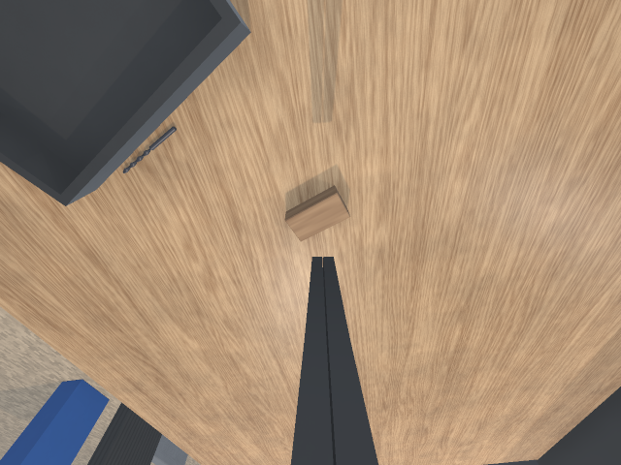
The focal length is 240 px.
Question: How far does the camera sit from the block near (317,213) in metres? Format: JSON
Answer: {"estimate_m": 0.200}

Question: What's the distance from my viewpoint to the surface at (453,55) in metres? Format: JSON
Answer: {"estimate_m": 0.159}

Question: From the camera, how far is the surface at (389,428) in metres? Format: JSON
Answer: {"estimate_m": 0.498}

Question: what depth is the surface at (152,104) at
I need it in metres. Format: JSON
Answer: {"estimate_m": 0.141}

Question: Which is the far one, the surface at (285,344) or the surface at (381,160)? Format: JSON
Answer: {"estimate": "surface at (285,344)"}

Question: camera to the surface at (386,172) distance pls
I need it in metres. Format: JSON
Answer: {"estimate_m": 0.201}

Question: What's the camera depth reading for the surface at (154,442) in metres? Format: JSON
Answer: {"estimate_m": 1.094}

